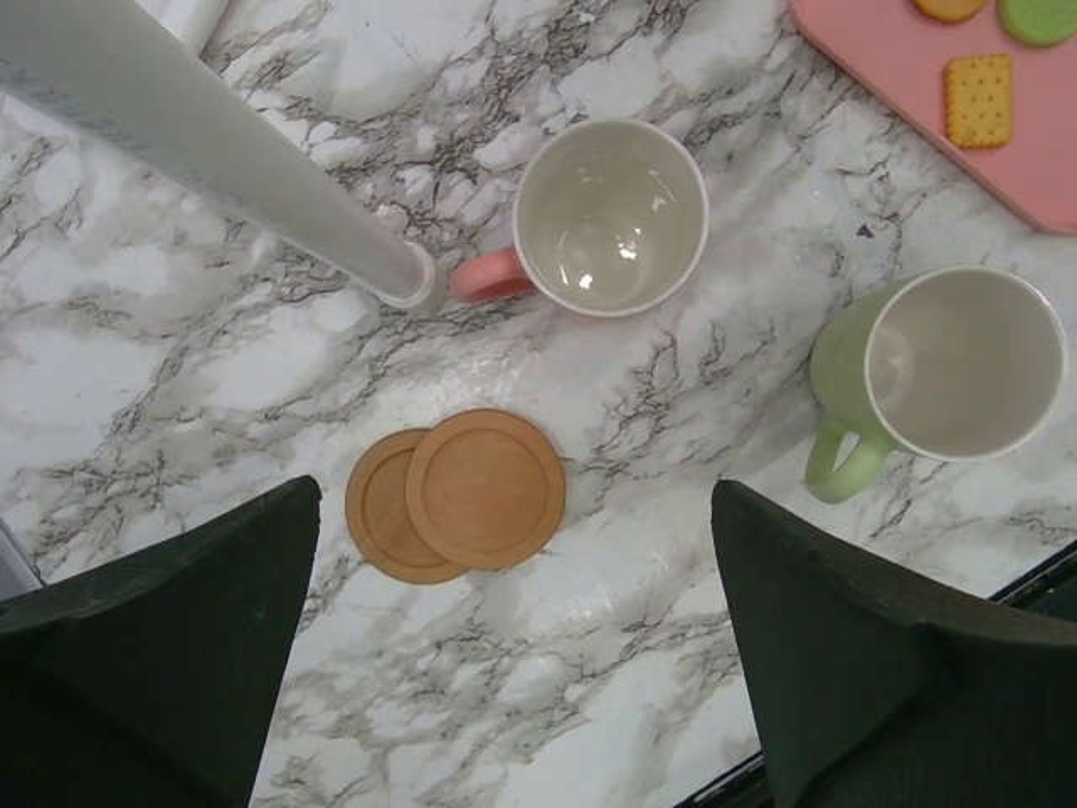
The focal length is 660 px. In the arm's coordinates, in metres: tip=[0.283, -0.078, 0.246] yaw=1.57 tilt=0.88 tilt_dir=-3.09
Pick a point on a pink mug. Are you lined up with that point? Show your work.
Pink mug: at (611, 211)
Where the gripper would land if lowered vertically: (557, 449)
Error right in the image ≈ 0.030 m
Error up in the image ≈ 0.127 m
Image right, in the arm's axes = (cos(yaw), sin(yaw)) = (cos(1.57), sin(1.57)) = (0.001, 1.000)
Image up, in the arm's axes = (-sin(yaw), cos(yaw)) = (-1.000, 0.001)
Move = error right × image right + error up × image up = 0.030 × (0.001, 1.000) + 0.127 × (-1.000, 0.001) = (-0.127, 0.030) m
Goal = tip + move = (0.283, -0.078) + (-0.127, 0.030) = (0.156, -0.048) m
Distance to move = √((-0.127)² + 0.030²) = 0.130 m
Lined up (within 0.02 m)? 0.130 ≥ 0.02, so no
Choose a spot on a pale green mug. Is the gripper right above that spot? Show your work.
Pale green mug: at (944, 366)
Where the gripper would land if lowered vertically: (557, 449)
Error right in the image ≈ 0.199 m
Error up in the image ≈ 0.043 m
Image right, in the arm's axes = (cos(yaw), sin(yaw)) = (cos(1.57), sin(1.57)) = (0.001, 1.000)
Image up, in the arm's axes = (-sin(yaw), cos(yaw)) = (-1.000, 0.001)
Move = error right × image right + error up × image up = 0.199 × (0.001, 1.000) + 0.043 × (-1.000, 0.001) = (-0.043, 0.199) m
Goal = tip + move = (0.283, -0.078) + (-0.043, 0.199) = (0.240, 0.121) m
Distance to move = √((-0.043)² + 0.199²) = 0.204 m
Lined up (within 0.02 m)? 0.204 ≥ 0.02, so no
